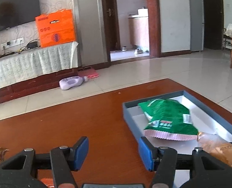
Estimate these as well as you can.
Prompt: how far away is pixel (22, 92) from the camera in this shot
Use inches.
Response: approx. 64.9 inches

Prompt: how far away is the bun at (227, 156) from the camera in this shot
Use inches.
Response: approx. 3.9 inches

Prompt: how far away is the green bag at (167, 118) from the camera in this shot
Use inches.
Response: approx. 9.8 inches

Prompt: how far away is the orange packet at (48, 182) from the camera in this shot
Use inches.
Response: approx. 7.8 inches

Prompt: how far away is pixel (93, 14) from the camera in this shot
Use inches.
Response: approx. 78.3 inches

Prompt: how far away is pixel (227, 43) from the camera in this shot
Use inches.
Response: approx. 134.6 inches

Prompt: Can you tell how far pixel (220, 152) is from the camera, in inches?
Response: approx. 4.2 inches

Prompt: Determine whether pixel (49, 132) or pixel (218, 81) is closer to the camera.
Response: pixel (49, 132)

